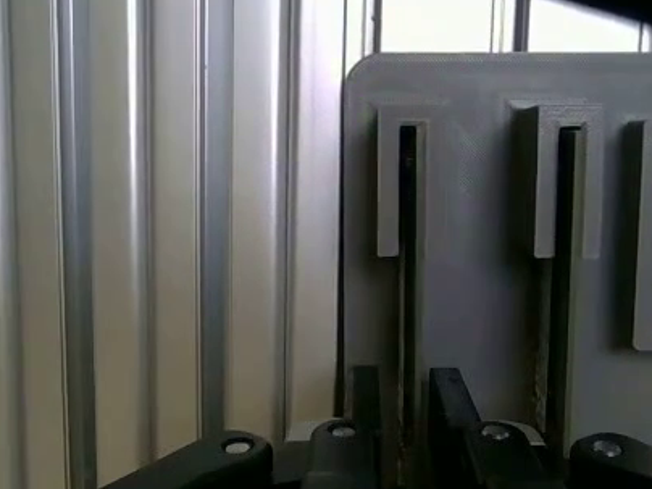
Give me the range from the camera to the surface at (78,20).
179 mm
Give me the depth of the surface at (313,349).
183 mm
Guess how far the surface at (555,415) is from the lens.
162 mm
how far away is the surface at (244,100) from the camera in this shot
176 mm
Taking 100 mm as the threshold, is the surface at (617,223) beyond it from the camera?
Yes
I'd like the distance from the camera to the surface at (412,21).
169 mm
